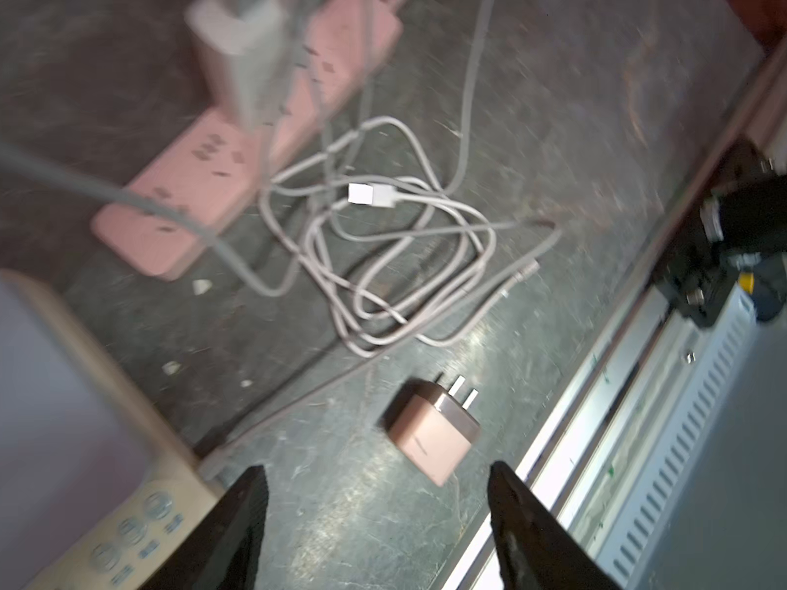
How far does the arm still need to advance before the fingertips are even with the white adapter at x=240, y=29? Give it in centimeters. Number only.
11.4
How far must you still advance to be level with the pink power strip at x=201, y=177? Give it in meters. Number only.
0.134
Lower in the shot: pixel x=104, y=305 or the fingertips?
the fingertips
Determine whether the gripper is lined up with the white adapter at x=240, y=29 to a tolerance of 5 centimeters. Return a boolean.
false
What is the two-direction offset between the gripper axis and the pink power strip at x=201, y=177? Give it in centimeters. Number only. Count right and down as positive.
-10.0, -5.8
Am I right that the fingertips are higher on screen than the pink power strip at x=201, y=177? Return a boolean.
false
